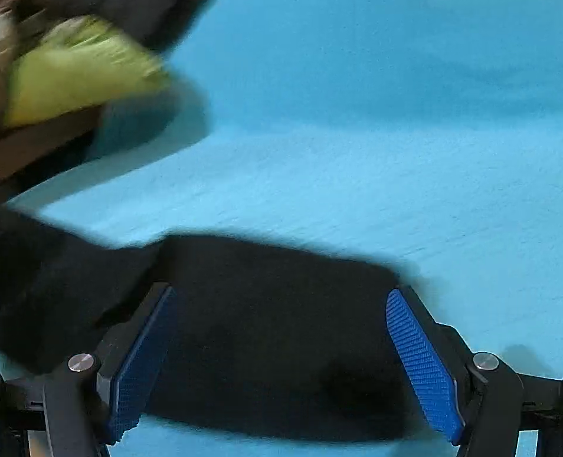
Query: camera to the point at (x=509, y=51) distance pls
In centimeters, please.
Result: Maybe 47.8 centimeters.
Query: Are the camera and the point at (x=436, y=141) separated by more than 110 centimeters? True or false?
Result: False
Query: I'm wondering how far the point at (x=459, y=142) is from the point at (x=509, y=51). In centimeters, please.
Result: roughly 21.1 centimeters
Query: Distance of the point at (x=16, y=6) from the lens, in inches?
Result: The point at (x=16, y=6) sits about 18.9 inches away.
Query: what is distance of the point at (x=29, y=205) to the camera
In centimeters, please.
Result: Roughly 51.2 centimeters.
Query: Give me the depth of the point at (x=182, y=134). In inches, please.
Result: It's 29.1 inches away.
